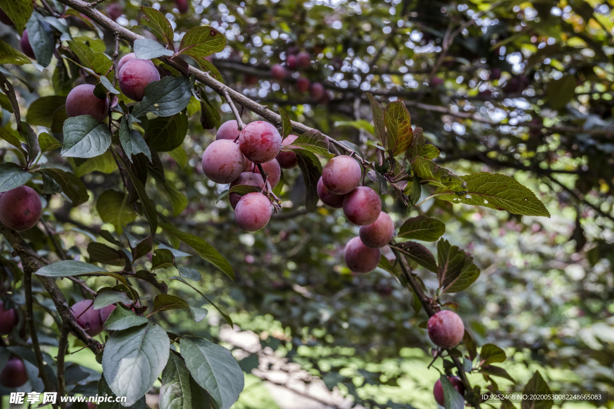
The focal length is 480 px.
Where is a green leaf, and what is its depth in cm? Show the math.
Pixel: (497, 195)
Endpoints: (438, 188), (548, 212)
Span in pixels = √((548 - 438)² + (212 - 188)²) = 113 px
Physical span ≈ 7.6 cm
Distance from the camera = focal length · physical span / span in pixels = 480 · 7.6 / 113 = 32.3 cm
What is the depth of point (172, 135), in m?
0.377
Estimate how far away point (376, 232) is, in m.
0.350
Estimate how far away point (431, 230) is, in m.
0.375
